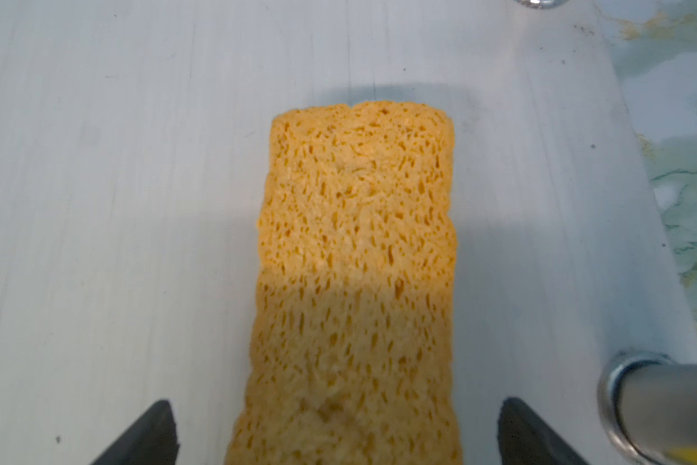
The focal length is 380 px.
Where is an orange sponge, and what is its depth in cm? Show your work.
Position in the image: (355, 226)
Edges: (252, 325), (453, 325)
Apparent size = 453 − 252 = 201 px
Physical size ≈ 5.0 cm
Depth = focal length × physical size ÷ apparent size = 380 × 5.0 ÷ 201 = 9.5 cm
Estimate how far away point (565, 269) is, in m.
0.128
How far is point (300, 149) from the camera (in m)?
0.110
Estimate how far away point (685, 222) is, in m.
0.196
